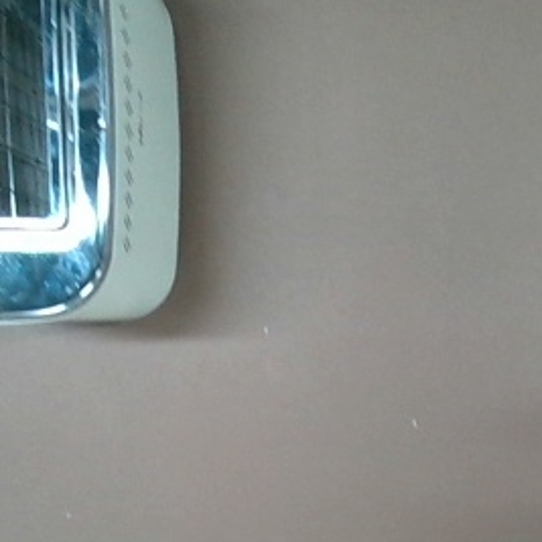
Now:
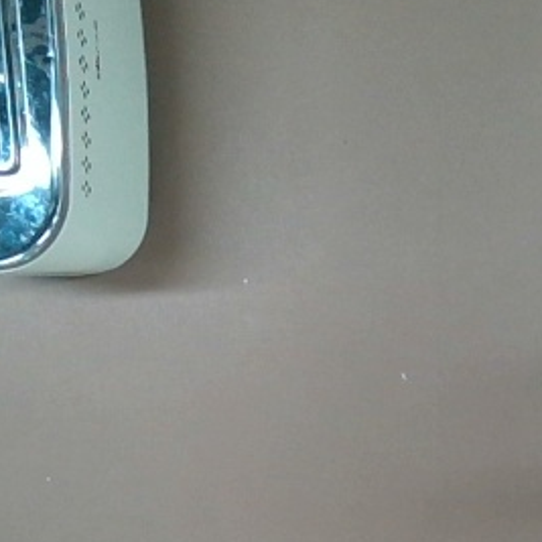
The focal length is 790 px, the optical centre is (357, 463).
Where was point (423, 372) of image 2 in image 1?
[433, 419]
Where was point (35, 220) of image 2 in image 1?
[80, 273]
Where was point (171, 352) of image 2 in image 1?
[193, 395]
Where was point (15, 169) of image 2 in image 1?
[63, 226]
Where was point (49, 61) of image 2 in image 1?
[100, 130]
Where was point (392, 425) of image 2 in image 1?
[403, 469]
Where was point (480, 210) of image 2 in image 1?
[489, 268]
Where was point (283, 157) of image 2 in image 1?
[305, 215]
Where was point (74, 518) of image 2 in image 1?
out of view
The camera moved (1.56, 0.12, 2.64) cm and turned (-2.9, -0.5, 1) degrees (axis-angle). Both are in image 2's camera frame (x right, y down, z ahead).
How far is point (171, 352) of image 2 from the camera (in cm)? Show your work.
Same point in image 1: (193, 395)
Lens distortion: small
Corrected for the turn = (193, 395) rotated by (2.9, 0.5, -1) degrees = (198, 357)
Disparity in x = 198 - 171 = 27 px
Pixels from centre = 198 - 357 = -159 px
Depth = (focal length × move right - pixels from centre × move ahead) / disparity = (790 × 1.56 - (-159) × 2.64) / 27 = (1232.4 - (-419.76)) / 27 = 1652.16 / 27 = 61.2 cm
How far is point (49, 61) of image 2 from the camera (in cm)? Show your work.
Same point in image 1: (100, 130)
Lens distortion: small
Corrected for the turn = (100, 130) rotated by (2.9, 0.5, -1) degrees = (96, 88)
Disparity in x = 96 - 49 = 47 px
Pixels from centre = 96 - 357 = -261 px
Depth = (focal length × move right - pixels from centre × move ahead) / disparity = (790 × 1.56 - (-261) × 2.64) / 47 = (1232.4 - (-689.04)) / 47 = 1921.44 / 47 = 40.9 cm
